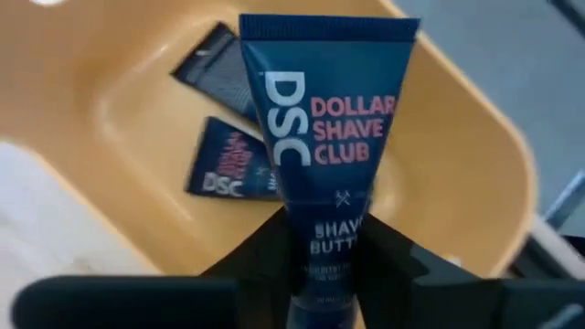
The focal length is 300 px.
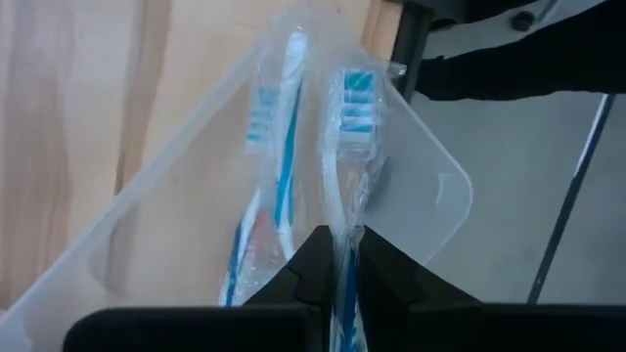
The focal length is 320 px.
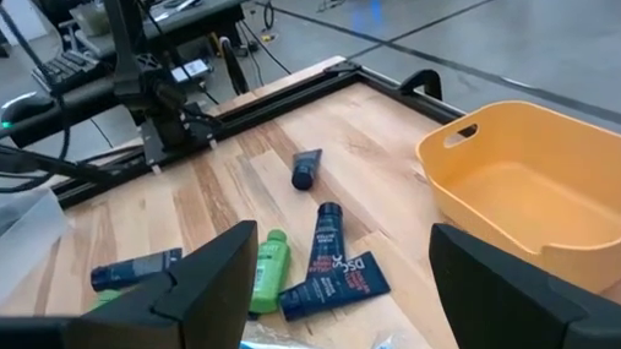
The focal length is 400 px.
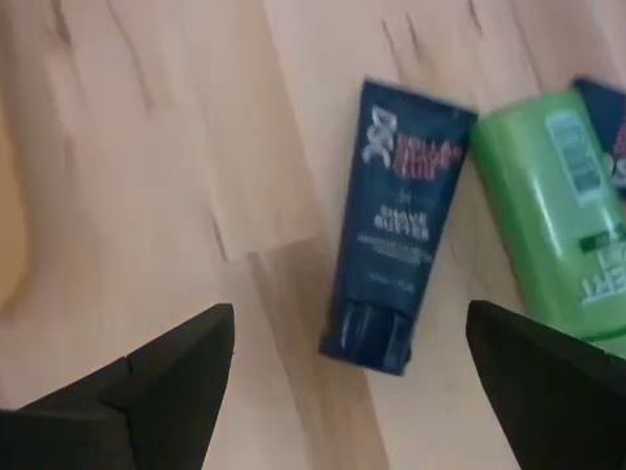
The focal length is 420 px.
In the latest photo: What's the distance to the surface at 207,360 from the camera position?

Approximately 8.6 centimetres.

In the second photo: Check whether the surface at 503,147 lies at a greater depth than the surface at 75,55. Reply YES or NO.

YES.

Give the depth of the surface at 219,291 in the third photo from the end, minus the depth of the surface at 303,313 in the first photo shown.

11.2 centimetres.

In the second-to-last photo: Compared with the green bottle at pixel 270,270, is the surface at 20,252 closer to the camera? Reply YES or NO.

NO.

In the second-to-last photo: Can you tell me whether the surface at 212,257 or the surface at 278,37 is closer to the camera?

The surface at 212,257.

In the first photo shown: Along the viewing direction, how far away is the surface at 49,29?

Approximately 12.5 centimetres.

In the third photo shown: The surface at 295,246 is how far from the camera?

Approximately 46.3 centimetres.

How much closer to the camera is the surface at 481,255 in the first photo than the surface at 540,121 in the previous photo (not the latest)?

30.3 centimetres.

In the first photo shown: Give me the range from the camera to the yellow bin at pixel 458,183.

Approximately 14.1 centimetres.

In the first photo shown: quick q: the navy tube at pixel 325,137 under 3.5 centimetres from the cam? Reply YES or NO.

NO.

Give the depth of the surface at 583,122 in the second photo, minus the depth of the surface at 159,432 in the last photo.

117.7 centimetres.

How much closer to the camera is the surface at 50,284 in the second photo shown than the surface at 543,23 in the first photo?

111.3 centimetres.

